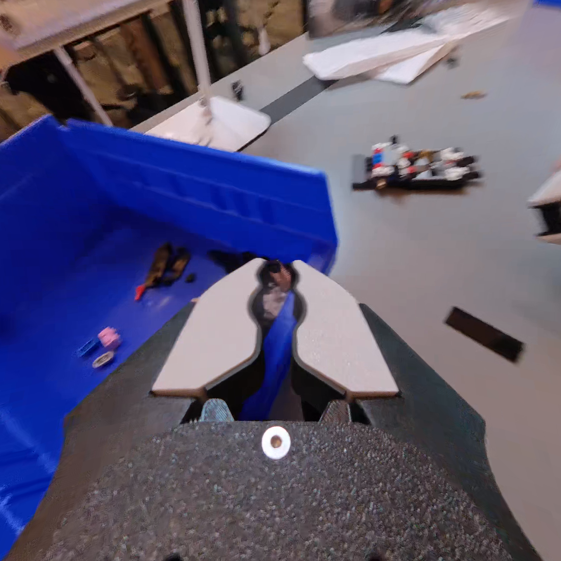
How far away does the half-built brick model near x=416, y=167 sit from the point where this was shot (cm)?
Roughly 25.4 cm from the viewpoint.
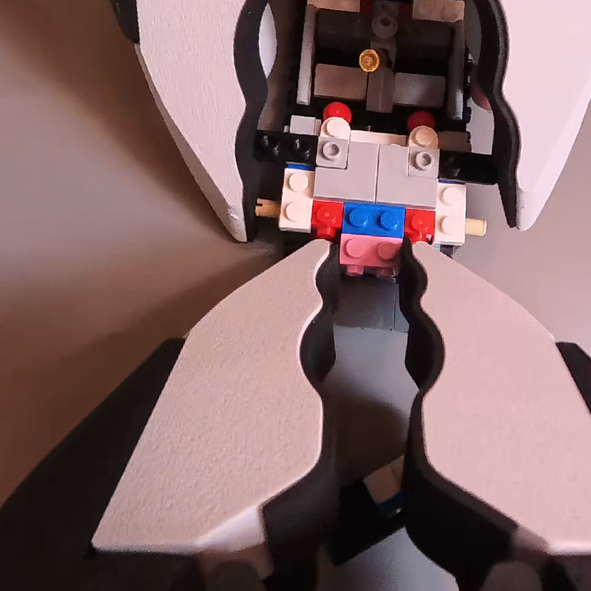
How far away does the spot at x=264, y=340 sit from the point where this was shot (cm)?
Roughly 9.7 cm from the viewpoint.
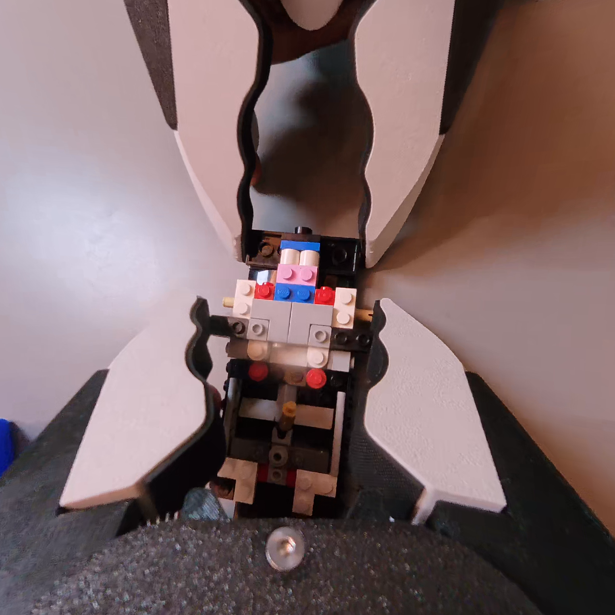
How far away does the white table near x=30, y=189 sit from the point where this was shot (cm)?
Roughly 17.9 cm from the viewpoint.
